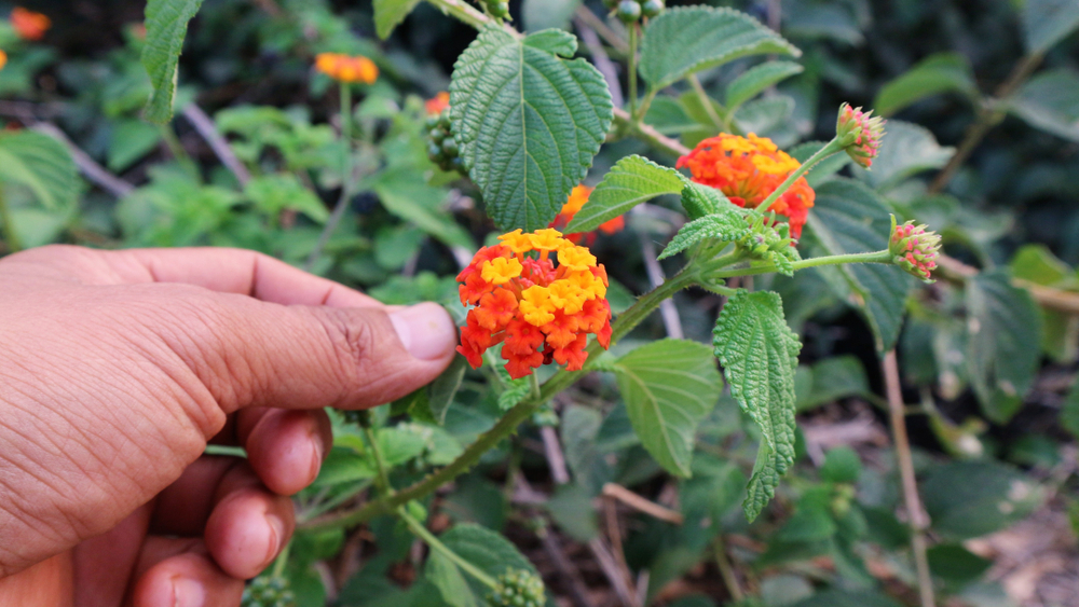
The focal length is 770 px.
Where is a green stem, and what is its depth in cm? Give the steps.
Location: (808, 264)
Endpoints: (707, 275), (890, 253)
Size in pixels = sqrt((890 - 707)^2 + (275 - 253)^2) = 184 px
True size ≈ 3.7 cm
Distance from the camera = focal length * true size / size in pixels = 770 * 3.7 / 184 = 15.5 cm
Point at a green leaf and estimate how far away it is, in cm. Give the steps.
Location: (761, 383)
Endpoints: (752, 294), (763, 508)
Size in pixels = sqrt((763 - 752)^2 + (508 - 294)^2) = 214 px
True size ≈ 4.4 cm
Distance from the camera = focal length * true size / size in pixels = 770 * 4.4 / 214 = 15.8 cm
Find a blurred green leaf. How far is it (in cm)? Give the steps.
Location: (702, 43)
Endpoints: (642, 52), (793, 45)
Size in pixels = sqrt((793 - 642)^2 + (52 - 45)^2) = 151 px
True size ≈ 4.6 cm
Distance from the camera = focal length * true size / size in pixels = 770 * 4.6 / 151 = 23.5 cm
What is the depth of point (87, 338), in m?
0.172
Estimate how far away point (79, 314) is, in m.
0.177
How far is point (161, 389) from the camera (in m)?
0.176
